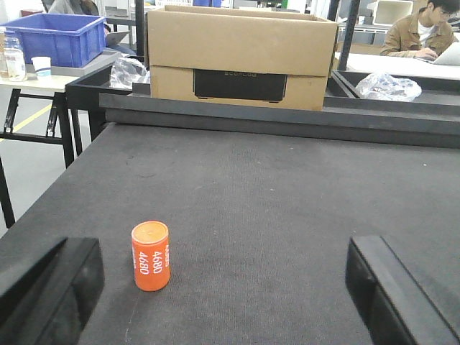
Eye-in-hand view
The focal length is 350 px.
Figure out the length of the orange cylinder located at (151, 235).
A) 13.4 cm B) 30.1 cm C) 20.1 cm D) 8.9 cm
D
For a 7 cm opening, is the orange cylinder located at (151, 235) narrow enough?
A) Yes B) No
A
